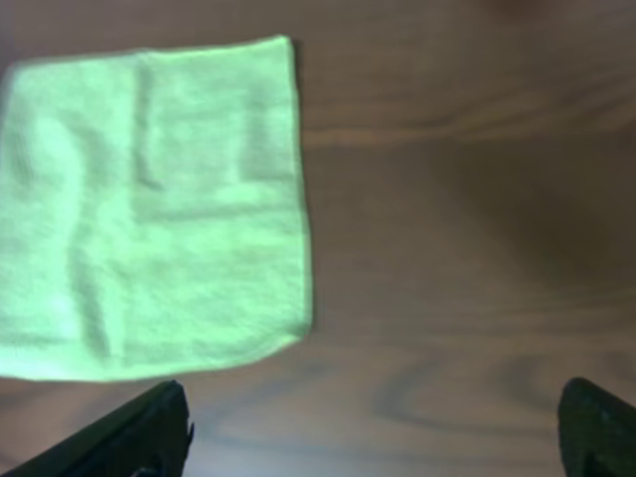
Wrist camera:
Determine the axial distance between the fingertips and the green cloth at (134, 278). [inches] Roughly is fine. 10 in.
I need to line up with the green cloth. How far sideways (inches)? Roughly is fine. Left: 8 in.
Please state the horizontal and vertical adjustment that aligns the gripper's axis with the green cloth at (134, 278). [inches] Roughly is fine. Left: 8 in / down: 4 in.
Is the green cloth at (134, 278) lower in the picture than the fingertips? No.
